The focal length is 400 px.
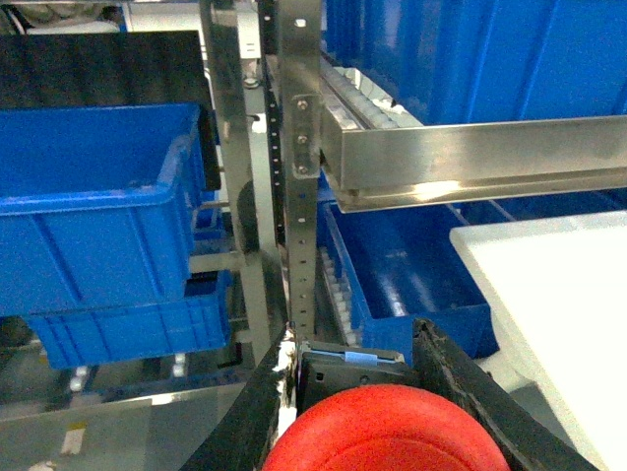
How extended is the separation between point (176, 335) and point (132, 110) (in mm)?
489

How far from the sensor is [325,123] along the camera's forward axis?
1.738 ft

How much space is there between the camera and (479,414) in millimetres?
65

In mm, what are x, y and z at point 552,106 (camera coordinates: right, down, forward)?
(275, -148, 457)

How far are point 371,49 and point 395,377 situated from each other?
2.212 ft

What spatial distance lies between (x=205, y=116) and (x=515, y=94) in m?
0.49

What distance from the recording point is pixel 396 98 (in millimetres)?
567

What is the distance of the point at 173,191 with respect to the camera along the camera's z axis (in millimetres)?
446

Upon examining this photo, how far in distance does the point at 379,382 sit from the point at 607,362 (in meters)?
0.45

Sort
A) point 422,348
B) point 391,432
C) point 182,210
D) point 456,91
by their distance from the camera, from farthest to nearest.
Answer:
1. point 182,210
2. point 456,91
3. point 422,348
4. point 391,432

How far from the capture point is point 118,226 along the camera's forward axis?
0.45 metres

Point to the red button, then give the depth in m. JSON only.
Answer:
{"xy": [389, 438], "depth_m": 0.061}

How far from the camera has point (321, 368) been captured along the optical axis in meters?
0.09

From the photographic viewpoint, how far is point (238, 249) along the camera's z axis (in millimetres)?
649

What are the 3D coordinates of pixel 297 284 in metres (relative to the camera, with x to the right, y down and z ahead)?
(-0.031, 0.094, 0.777)

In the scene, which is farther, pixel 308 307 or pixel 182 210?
pixel 308 307

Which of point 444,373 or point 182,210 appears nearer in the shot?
point 444,373

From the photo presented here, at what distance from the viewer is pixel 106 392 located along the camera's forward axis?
855 mm
